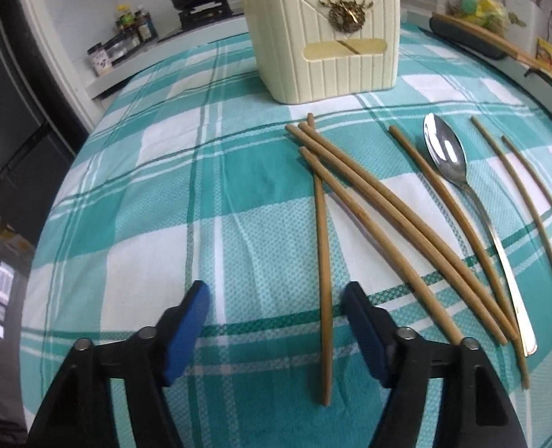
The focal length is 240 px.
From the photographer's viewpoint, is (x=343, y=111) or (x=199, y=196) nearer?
(x=199, y=196)

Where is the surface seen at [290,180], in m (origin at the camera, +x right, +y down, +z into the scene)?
(0.011, -0.032, 0.176)

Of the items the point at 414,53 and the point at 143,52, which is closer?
the point at 414,53

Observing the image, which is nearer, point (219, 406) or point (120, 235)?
point (219, 406)

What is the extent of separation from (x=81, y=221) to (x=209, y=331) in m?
0.202

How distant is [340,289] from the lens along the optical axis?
0.412ft

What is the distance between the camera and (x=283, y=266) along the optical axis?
140 mm

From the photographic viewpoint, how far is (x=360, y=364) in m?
0.101

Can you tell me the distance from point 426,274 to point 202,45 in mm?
708

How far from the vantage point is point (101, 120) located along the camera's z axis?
373 millimetres

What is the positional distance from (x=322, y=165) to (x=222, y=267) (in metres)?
0.099

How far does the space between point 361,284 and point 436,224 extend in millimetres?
67

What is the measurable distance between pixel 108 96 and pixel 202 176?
0.688m

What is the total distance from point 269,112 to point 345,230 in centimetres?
15.9

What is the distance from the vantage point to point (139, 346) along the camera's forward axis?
0.212 ft

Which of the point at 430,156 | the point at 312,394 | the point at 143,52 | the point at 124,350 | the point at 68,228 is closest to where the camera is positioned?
the point at 124,350

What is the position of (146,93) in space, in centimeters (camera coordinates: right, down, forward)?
(-26.0, -26.2, 37.9)

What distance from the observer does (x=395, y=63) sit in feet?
0.686

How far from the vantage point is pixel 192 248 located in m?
0.157

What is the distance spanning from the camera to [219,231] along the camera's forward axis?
161mm

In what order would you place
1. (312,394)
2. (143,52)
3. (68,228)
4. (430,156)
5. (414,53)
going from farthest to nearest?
(143,52), (414,53), (68,228), (430,156), (312,394)

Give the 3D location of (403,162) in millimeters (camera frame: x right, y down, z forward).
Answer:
(101, -49, 167)

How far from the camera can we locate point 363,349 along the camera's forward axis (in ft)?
0.274
